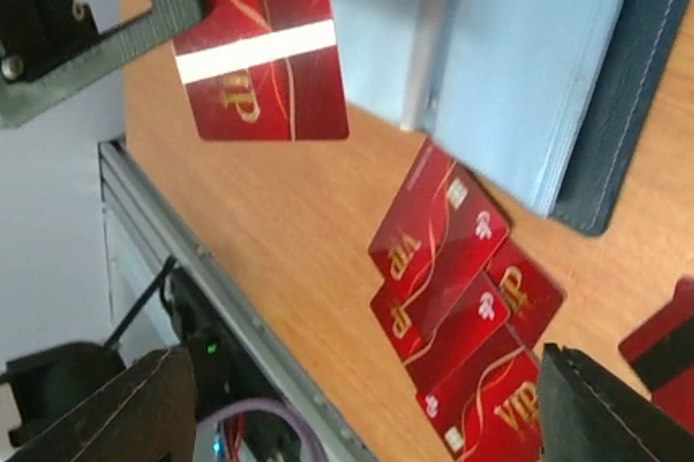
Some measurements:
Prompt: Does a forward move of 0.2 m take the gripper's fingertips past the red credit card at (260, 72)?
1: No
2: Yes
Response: 2: Yes

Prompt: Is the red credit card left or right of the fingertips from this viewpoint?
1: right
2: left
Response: 2: left

